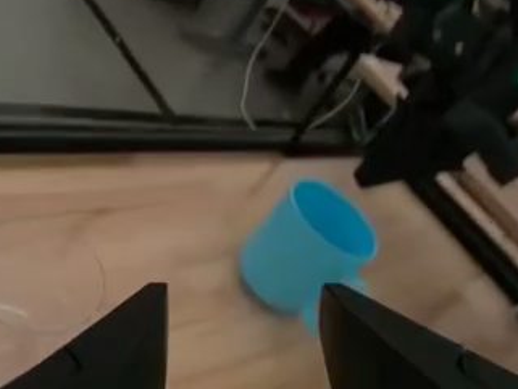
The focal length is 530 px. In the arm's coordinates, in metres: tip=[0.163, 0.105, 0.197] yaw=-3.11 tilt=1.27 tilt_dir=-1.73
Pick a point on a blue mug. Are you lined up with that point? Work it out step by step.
Blue mug: at (312, 246)
Where the gripper would land if lowered straight down: below the image
Gap right in the image ≈ 0.158 m
Gap up in the image ≈ 0.218 m
Image right, in the arm's axes = (cos(yaw), sin(yaw)) = (cos(-3.11), sin(-3.11)) = (-1.000, -0.032)
Image up, in the arm's axes = (-sin(yaw), cos(yaw)) = (0.032, -1.000)
Move = gap right × image right + gap up × image up = 0.158 × (-1.000, -0.032) + 0.218 × (0.032, -1.000) = (-0.151, -0.223) m
New position = tip + move = (0.163, 0.105) + (-0.151, -0.223) = (0.012, -0.118) m
Distance to move = √((-0.151)² + (-0.223)²) = 0.269 m
Lined up (within 0.02 m)? 0.269 ≥ 0.02, so no
